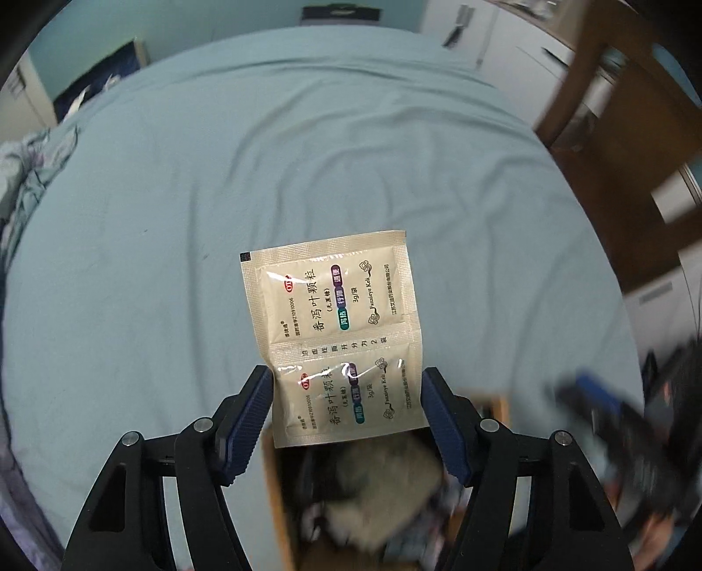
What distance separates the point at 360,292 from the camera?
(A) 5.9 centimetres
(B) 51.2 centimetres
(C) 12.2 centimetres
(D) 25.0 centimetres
(C)

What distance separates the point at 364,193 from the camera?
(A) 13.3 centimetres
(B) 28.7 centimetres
(B)

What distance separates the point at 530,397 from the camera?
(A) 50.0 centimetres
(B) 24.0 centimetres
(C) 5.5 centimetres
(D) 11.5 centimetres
(B)

